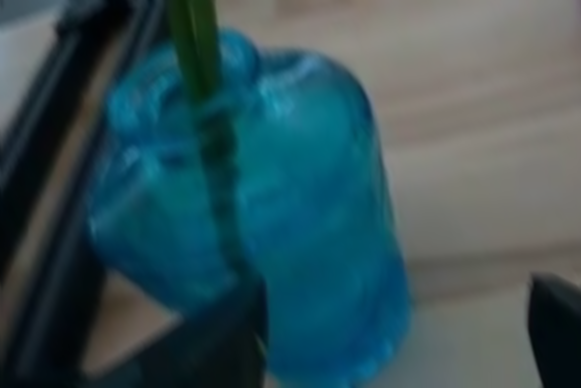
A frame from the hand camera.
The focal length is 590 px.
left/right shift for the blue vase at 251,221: 2.9 centimetres to the left
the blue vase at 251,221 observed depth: 11.6 centimetres
